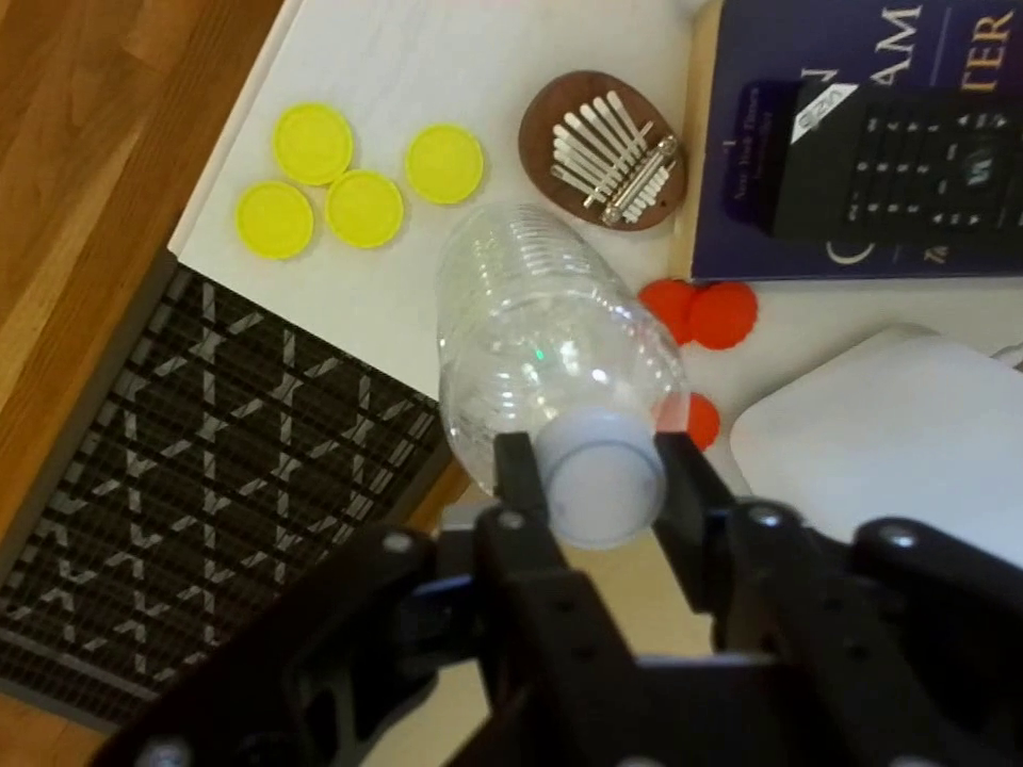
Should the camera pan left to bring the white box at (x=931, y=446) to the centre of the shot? no
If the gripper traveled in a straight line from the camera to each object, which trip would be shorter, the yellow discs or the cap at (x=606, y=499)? the cap
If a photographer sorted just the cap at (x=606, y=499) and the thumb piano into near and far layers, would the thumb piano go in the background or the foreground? the background
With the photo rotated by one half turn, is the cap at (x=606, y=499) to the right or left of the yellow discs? left
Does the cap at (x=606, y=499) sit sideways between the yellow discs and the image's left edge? no
